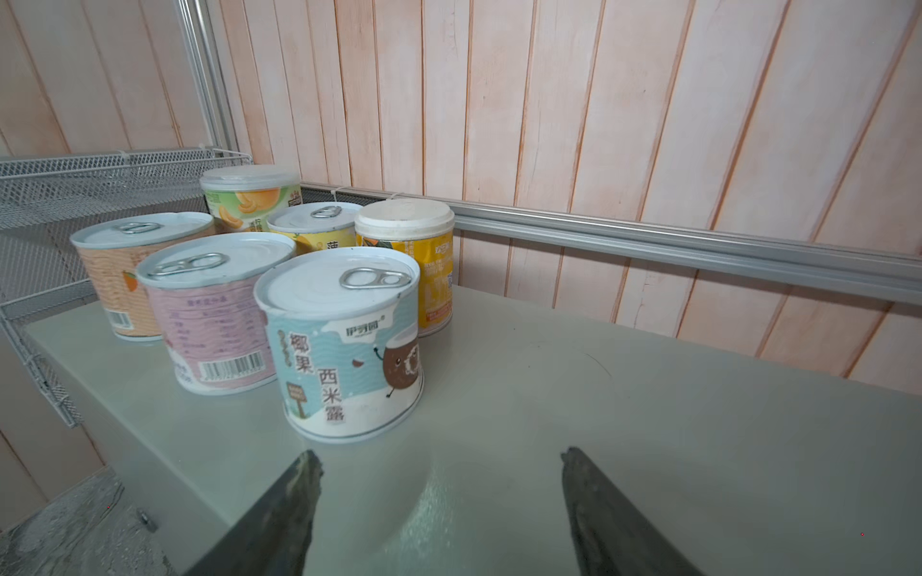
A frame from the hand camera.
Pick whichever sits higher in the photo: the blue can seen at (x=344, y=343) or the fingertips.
The blue can seen at (x=344, y=343) is higher in the photo.
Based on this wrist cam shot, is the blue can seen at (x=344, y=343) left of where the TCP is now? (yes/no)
yes
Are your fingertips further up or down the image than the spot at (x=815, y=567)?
In the image, the fingertips appear further up.
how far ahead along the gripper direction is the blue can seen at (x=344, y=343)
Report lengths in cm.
About 4.2 centimetres, forward only.
